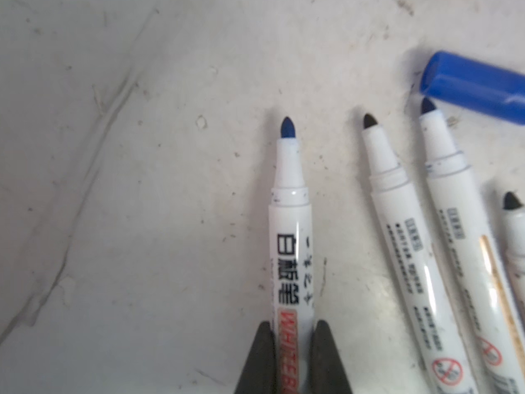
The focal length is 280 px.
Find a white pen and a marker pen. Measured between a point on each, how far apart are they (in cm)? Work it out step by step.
White pen: pixel (290, 205), depth ≈ 8.5 cm
Marker pen: pixel (394, 198), depth ≈ 8.6 cm
Gap in the image plane ≈ 3.2 cm
Depth gap = 8.6 - 8.5 = 0.1 cm
Distance = √(gap in the image plane² + depth gap²) = √(3.2² + 0.1²) = 3.2 cm
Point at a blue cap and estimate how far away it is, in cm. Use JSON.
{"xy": [499, 92], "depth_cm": 8.4}
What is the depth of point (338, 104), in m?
0.10
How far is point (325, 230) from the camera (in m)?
0.10
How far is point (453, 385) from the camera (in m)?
0.09
